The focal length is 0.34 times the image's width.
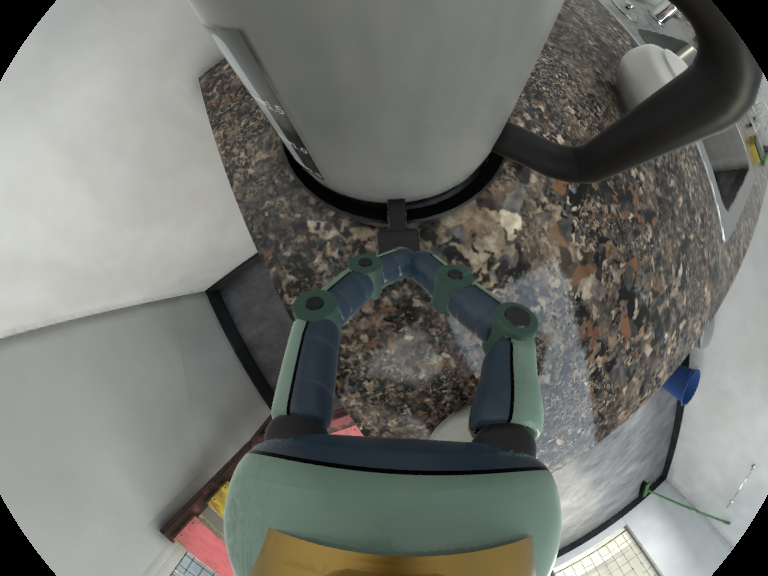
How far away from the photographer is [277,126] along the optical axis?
94 millimetres

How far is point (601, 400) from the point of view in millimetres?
201

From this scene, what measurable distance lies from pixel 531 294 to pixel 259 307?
1.208m

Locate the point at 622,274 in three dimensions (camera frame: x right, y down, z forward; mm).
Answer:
(238, -13, 186)

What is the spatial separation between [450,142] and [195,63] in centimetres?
32.0

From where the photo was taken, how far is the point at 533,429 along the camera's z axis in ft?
0.127

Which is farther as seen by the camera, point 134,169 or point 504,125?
point 134,169

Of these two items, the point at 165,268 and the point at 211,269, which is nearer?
the point at 165,268

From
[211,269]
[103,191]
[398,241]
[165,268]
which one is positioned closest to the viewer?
[398,241]

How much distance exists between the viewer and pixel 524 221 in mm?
189

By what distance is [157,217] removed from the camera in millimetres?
382

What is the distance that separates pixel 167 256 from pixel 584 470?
2.574 meters

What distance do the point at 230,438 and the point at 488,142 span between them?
1.154 m

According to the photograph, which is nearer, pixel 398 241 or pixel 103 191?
pixel 398 241

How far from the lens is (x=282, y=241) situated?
0.201 m

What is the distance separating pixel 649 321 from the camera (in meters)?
0.188

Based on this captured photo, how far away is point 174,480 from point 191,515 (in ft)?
0.426

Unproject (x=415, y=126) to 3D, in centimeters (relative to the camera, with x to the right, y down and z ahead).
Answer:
(1.1, -5.5, 7.7)

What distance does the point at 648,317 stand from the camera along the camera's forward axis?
0.188 meters

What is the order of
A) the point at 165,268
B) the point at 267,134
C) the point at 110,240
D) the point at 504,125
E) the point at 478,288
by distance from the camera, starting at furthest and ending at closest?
the point at 165,268, the point at 110,240, the point at 267,134, the point at 504,125, the point at 478,288

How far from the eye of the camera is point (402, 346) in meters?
0.205

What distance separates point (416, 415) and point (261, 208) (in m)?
0.223

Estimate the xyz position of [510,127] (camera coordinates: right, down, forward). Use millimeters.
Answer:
(74, -94, 121)
